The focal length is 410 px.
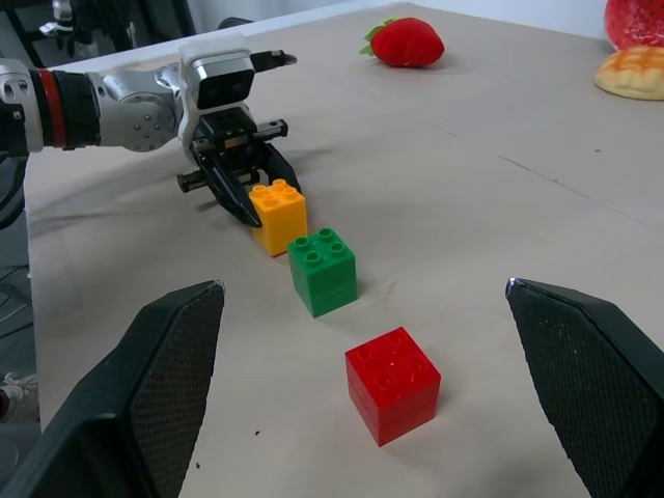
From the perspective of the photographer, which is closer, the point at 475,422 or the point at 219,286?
the point at 219,286

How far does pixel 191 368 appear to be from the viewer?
0.251 ft

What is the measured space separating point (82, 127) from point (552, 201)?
0.360 metres

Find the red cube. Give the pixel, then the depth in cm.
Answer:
(391, 383), 16.4 cm

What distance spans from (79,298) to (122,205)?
0.108m

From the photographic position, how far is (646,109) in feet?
1.362

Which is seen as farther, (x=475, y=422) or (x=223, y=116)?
(x=223, y=116)

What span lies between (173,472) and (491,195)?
306mm

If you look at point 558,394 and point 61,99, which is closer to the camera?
point 558,394

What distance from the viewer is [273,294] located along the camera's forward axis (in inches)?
10.31

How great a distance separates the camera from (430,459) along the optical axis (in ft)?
0.579

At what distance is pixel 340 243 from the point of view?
231 mm

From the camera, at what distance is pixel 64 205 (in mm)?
364

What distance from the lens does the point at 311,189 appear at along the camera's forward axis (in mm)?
349

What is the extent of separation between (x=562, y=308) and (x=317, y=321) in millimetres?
174

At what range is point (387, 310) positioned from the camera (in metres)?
0.244

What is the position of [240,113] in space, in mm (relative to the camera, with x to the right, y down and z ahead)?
(-68, -104, 316)

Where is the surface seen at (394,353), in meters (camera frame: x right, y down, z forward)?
(0.028, 0.044, 0.175)
